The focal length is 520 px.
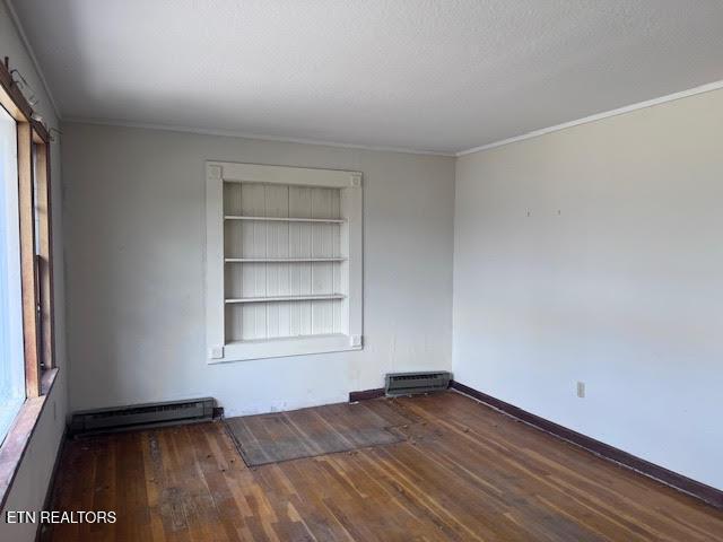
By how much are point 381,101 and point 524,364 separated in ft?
8.10

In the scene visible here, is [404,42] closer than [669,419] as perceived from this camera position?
Yes

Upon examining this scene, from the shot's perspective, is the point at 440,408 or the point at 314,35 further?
the point at 440,408

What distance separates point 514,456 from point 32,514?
9.38 feet

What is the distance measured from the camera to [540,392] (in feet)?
13.7

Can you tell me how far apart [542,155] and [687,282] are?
1.52 m

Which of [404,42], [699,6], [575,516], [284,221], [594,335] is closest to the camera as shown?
[699,6]

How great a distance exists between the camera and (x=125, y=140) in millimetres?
3967

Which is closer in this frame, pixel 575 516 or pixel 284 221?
pixel 575 516

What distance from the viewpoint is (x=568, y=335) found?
3.90 m

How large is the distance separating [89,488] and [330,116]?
2845mm

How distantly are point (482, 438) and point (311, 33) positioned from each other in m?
3.09

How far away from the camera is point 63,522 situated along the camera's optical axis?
2.71 m

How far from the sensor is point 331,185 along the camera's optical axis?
468cm

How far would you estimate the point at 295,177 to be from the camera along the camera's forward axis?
450 cm

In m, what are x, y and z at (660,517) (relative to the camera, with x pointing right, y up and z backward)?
(1.63, -1.34, -2.82)

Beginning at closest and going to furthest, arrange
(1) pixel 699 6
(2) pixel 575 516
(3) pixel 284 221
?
(1) pixel 699 6, (2) pixel 575 516, (3) pixel 284 221

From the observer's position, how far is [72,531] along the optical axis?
2.62 meters

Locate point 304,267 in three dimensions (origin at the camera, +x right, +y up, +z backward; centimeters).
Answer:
(-53, 4, -477)

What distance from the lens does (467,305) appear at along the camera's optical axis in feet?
16.7

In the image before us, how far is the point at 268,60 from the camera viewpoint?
8.48ft

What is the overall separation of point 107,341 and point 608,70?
3.82 metres

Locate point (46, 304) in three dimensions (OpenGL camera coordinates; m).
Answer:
(-1.80, -0.19, -2.96)
